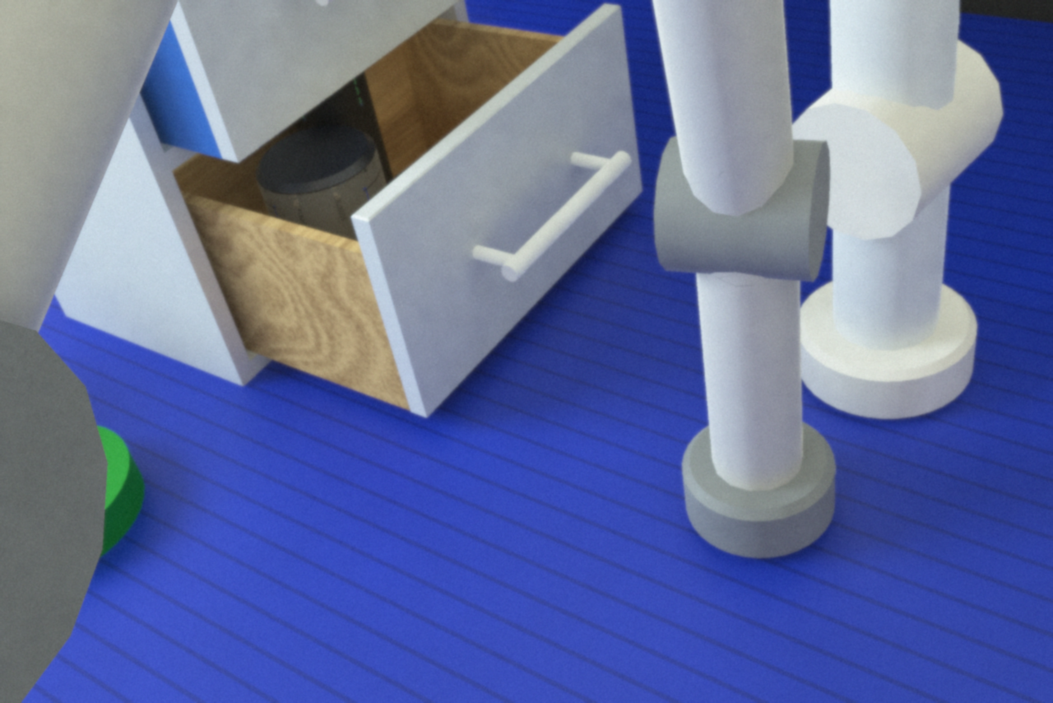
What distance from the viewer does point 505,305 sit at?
2.351ft

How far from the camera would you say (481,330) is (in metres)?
0.702

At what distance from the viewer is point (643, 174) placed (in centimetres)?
86.3

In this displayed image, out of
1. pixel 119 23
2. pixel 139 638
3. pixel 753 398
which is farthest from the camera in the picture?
pixel 139 638

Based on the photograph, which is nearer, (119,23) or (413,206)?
(119,23)

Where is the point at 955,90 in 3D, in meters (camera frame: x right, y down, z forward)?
(0.200, -0.121, 0.549)

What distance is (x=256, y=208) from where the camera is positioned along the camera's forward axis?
780 mm

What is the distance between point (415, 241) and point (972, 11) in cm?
60.8

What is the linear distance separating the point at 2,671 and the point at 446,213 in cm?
50.2

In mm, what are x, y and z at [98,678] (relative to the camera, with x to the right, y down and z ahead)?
(-214, 164, 591)

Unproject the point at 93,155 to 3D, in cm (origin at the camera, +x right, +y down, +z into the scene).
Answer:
(-6.0, -2.7, 16.4)

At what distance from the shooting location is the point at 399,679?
22.10 inches

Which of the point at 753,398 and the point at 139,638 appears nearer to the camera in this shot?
the point at 753,398

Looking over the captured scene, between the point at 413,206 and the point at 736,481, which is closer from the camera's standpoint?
the point at 736,481

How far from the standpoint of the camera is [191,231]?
68.2 cm

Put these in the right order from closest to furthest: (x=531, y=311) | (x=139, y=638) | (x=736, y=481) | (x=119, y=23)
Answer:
(x=119, y=23)
(x=736, y=481)
(x=139, y=638)
(x=531, y=311)

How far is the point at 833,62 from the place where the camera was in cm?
55.3

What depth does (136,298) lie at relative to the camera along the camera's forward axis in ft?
2.492

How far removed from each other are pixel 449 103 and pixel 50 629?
73.4cm

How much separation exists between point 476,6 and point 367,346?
57.4cm

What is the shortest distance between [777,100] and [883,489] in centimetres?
25.5

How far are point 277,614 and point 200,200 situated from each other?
0.246m

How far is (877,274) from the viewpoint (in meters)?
0.598
